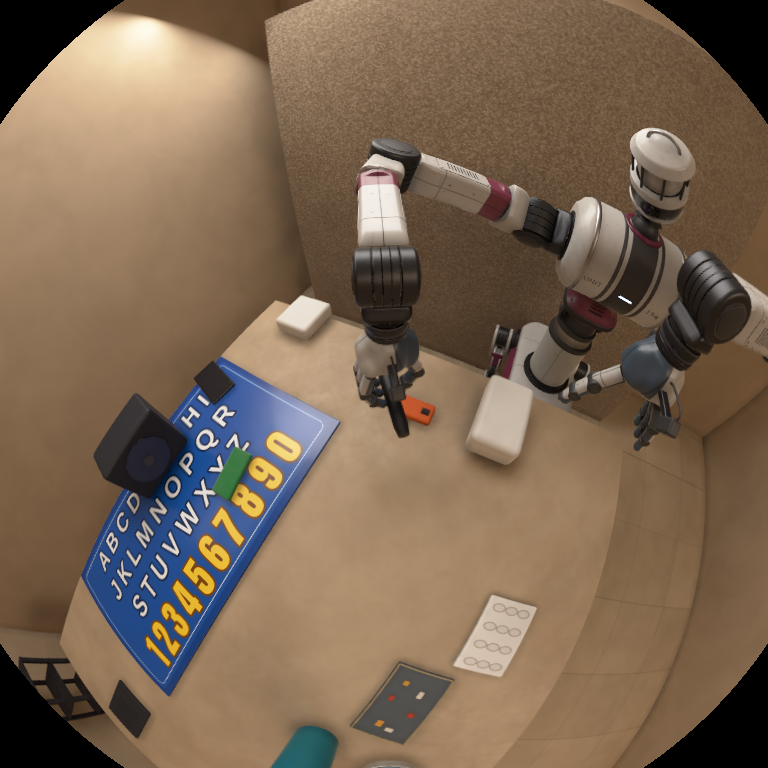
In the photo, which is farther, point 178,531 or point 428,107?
point 428,107

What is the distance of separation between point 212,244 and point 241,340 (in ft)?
2.739

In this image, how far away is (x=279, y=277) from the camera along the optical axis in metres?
1.787

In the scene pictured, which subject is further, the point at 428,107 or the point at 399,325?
the point at 428,107

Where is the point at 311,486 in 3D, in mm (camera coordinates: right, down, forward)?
(-162, 229, 581)

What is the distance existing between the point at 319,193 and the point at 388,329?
1.272 meters

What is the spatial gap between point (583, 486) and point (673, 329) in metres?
0.526

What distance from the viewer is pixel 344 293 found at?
1702 mm

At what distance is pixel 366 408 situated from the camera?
2.263ft

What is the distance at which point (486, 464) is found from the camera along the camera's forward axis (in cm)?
59.8

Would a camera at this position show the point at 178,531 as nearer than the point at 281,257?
Yes

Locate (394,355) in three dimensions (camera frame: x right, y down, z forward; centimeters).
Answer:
(1.4, -3.7, 36.6)

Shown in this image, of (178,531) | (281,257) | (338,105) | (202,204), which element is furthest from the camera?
(281,257)

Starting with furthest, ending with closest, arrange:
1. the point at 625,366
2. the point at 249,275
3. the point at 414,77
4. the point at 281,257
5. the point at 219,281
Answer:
the point at 281,257, the point at 249,275, the point at 219,281, the point at 414,77, the point at 625,366

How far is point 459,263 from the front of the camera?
1164 mm

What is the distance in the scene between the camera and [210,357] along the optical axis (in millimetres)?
1503

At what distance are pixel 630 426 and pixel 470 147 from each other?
1.880 metres

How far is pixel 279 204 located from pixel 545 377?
70.00 inches

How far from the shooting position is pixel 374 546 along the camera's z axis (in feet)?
1.664

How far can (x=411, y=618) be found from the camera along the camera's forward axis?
0.417 meters

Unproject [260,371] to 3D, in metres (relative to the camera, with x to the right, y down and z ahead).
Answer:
(-0.362, -0.037, 0.764)

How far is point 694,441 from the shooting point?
3.966 feet

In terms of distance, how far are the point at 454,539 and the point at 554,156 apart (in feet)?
3.876
